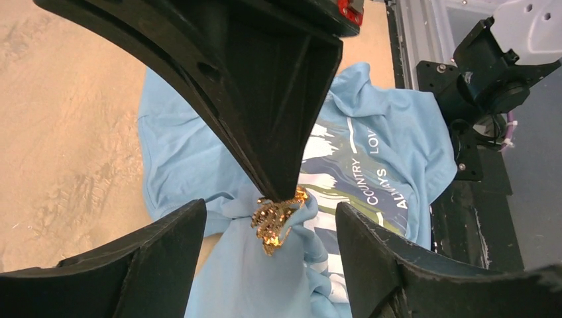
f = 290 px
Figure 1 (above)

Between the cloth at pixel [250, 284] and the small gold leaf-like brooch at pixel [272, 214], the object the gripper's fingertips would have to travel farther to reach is the cloth.
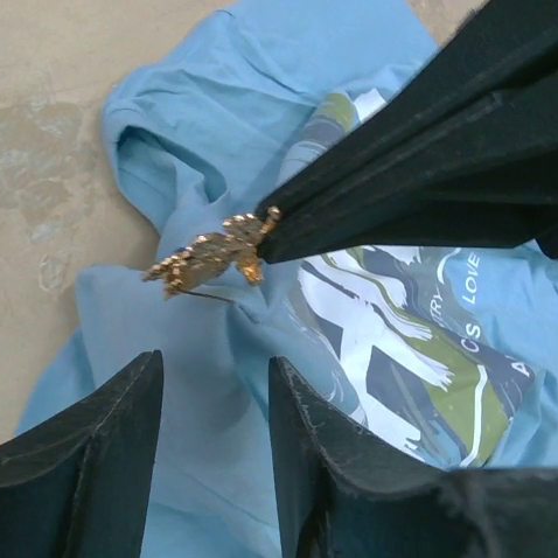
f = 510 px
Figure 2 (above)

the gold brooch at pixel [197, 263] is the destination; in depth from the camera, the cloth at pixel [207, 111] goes closer
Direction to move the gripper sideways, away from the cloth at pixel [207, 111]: right.
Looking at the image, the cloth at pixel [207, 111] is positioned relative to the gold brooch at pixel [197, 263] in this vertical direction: up.
